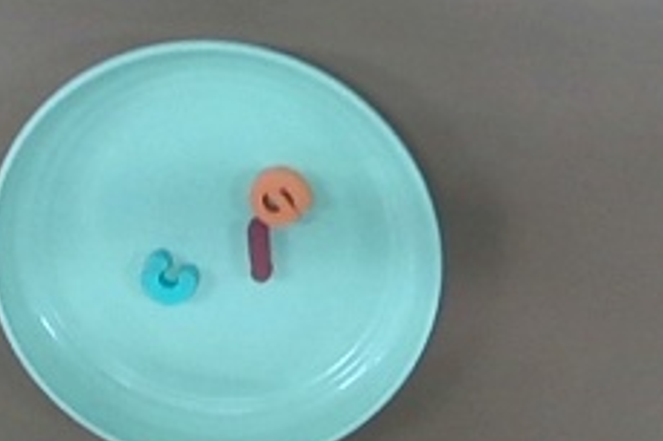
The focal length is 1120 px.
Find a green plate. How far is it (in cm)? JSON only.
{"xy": [246, 376], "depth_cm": 51.2}
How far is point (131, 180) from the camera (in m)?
0.495
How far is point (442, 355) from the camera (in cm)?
51.1
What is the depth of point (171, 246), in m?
0.501
